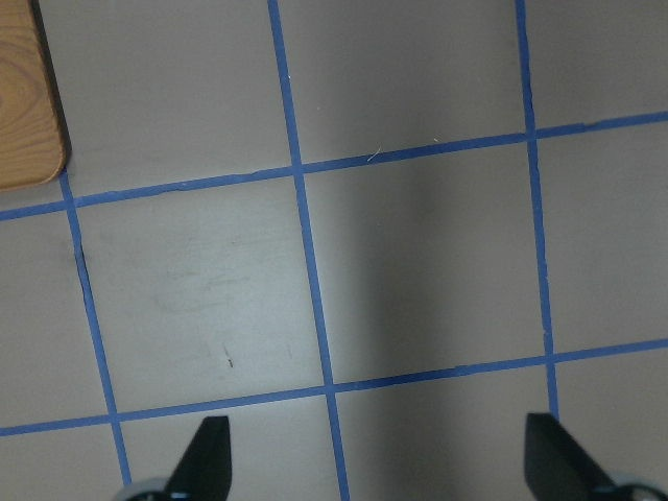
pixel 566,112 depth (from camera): 0.488 m.
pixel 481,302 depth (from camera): 0.514 m.
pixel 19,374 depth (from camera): 0.528 m.
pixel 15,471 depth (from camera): 0.543 m.
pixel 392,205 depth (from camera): 0.502 m.
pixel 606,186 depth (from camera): 0.498 m.
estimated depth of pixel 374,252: 0.508 m.
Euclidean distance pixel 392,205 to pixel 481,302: 0.141 m.
